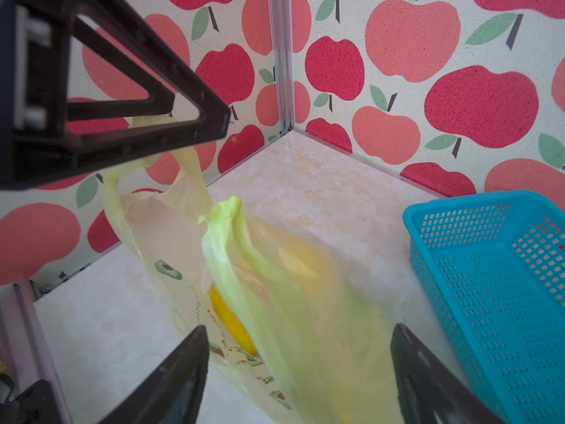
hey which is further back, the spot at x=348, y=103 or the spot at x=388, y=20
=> the spot at x=348, y=103
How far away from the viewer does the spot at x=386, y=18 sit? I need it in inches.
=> approximately 18.0 in
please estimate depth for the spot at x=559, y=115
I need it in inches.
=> approximately 14.1 in
